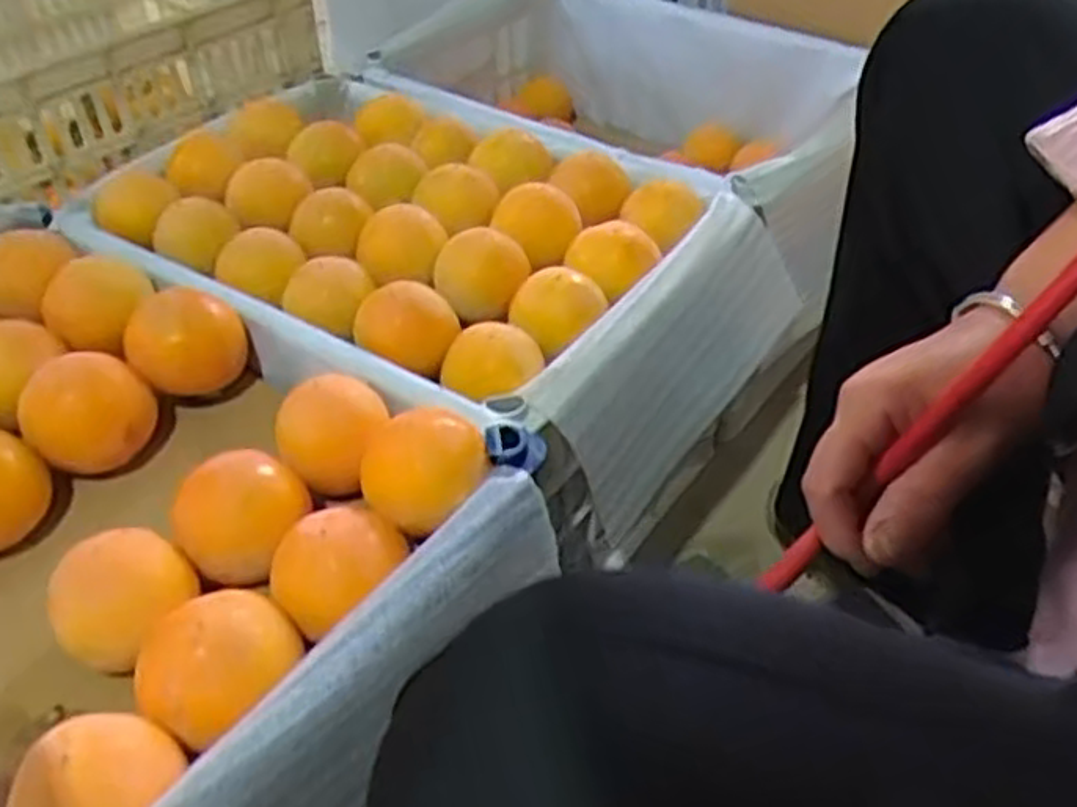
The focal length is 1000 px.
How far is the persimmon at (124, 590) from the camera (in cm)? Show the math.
Edge pixels: (165, 538), (64, 650)
Actual size ≈ 7.1 cm
Apparent size = √((165 - 64)² + (650 - 538)²) = 151 px
Distance from the camera = focal length × actual size / apparent size = 1000 × 7.1 / 151 = 47.0 cm
